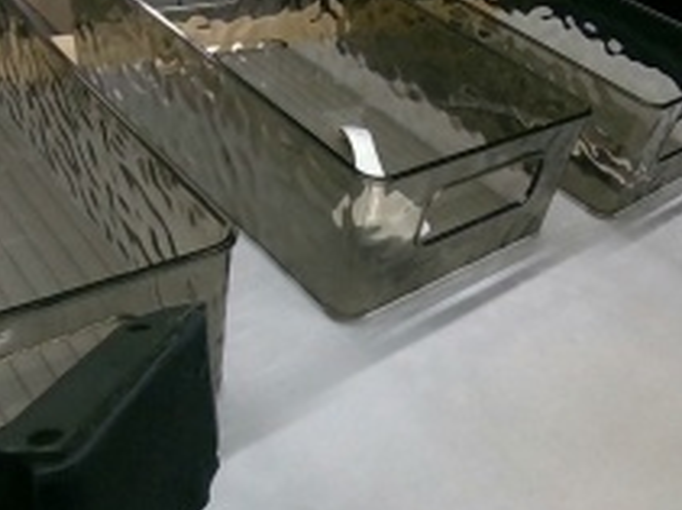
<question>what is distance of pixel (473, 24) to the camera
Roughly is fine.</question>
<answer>I'd say 43 cm.</answer>
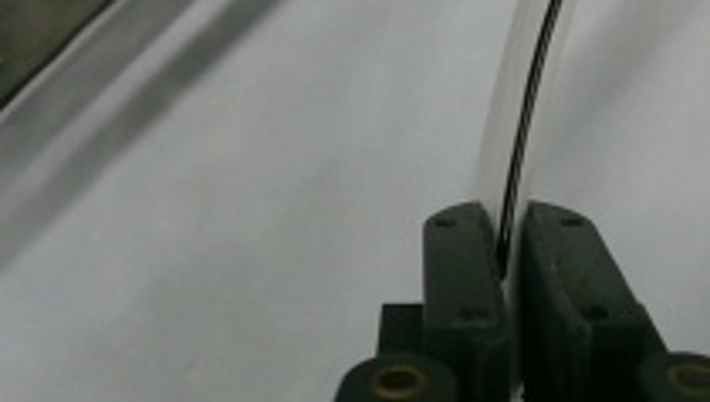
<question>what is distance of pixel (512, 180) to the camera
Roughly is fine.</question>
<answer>I'd say 14 cm.</answer>
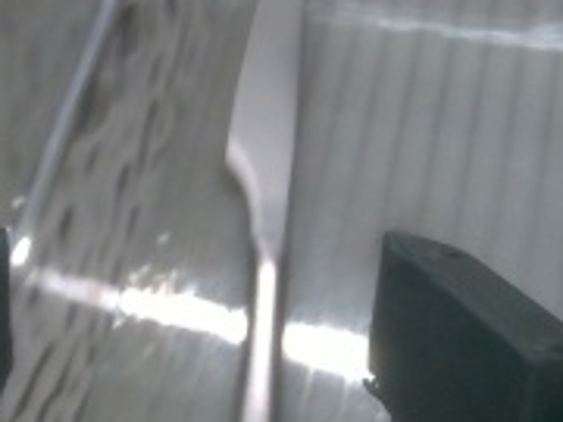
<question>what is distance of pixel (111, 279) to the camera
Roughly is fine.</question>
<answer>I'd say 19 cm.</answer>
